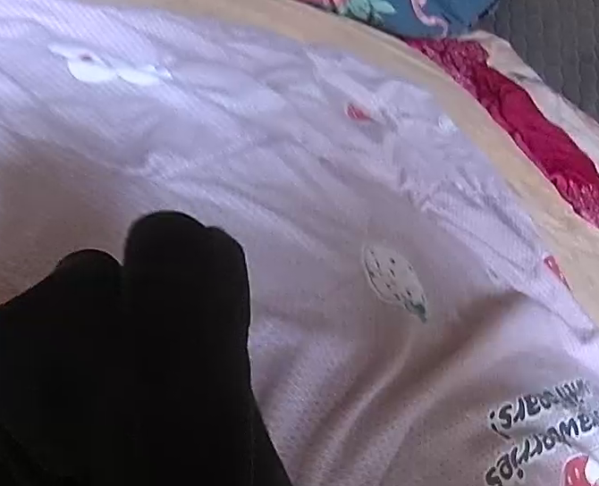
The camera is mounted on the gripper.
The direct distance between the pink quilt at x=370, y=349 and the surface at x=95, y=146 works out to 8 inches.
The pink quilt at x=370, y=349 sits 12 inches from the camera.
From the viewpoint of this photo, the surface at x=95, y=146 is 13 inches away.
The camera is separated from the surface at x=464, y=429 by 12 inches.
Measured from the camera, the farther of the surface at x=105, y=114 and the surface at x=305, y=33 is the surface at x=305, y=33.
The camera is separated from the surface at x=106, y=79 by 15 inches.
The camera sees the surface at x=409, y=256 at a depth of 16 inches.
